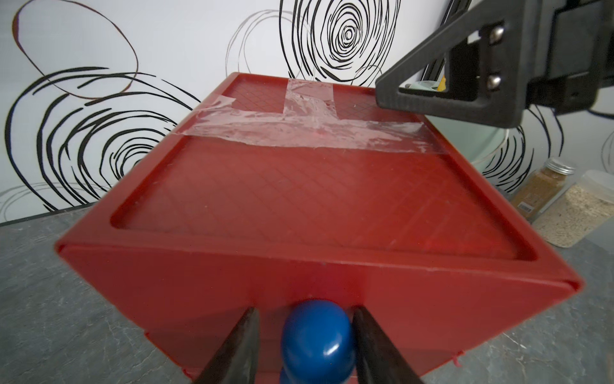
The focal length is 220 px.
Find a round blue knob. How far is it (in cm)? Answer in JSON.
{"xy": [318, 355], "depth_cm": 7.2}
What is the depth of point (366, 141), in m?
0.144
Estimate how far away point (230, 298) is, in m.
0.089
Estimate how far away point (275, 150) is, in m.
0.127
